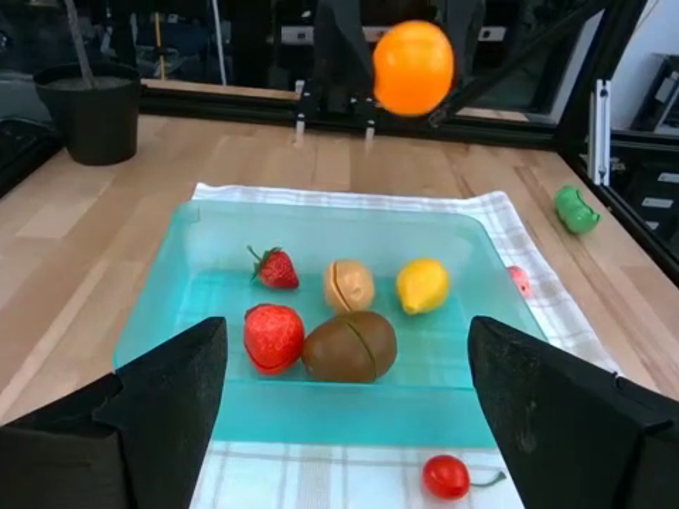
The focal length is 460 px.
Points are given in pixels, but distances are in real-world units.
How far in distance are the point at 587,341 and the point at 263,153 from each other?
44.8 cm

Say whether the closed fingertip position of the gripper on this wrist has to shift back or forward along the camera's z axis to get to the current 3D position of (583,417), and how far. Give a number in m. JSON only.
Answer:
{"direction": "back", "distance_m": 0.041}

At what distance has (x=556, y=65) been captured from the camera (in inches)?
131.65

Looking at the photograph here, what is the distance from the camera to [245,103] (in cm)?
73.9

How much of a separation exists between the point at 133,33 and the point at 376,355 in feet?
7.97

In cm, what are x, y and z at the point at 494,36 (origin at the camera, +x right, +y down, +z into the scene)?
(12.3, -17.4, 37.4)

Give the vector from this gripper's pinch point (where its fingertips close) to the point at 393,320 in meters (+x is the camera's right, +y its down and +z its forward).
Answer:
(0.042, 0.035, 0.275)

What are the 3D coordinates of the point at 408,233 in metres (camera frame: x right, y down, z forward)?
(0.059, -0.018, 0.408)

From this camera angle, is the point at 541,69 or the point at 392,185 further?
the point at 541,69

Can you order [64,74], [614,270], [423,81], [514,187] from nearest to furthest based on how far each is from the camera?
[423,81] → [614,270] → [64,74] → [514,187]

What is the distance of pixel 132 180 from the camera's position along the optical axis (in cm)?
53.4

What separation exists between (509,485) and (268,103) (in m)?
0.64

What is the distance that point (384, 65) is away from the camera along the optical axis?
293 millimetres

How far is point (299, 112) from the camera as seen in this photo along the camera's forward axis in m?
0.71

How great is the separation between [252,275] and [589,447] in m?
0.35

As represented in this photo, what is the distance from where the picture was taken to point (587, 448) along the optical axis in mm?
68

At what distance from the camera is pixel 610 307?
43.9cm

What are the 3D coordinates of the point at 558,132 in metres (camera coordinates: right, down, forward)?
(0.339, -0.190, 0.736)

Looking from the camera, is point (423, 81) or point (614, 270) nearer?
point (423, 81)

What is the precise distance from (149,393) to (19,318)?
1.157 feet

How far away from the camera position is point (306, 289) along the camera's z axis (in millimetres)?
403

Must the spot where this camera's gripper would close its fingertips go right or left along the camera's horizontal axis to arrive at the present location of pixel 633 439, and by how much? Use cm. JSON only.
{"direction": "right", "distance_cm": 3.5}

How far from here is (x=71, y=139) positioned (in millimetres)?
531

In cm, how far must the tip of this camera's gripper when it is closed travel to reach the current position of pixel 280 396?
15.2

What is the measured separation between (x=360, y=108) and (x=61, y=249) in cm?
48.2

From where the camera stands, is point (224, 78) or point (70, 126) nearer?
point (70, 126)

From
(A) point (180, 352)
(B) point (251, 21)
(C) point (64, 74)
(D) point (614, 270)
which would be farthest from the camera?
(B) point (251, 21)
